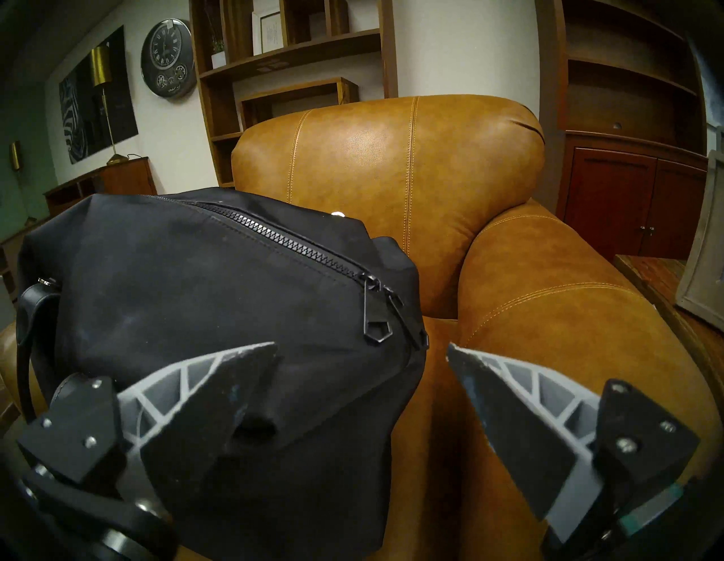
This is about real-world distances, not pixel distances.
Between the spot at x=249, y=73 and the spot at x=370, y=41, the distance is 0.777 m.
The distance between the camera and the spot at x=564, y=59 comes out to 0.900 m.
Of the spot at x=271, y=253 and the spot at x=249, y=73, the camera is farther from the spot at x=249, y=73.
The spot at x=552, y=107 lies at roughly 1.069 m from the camera.
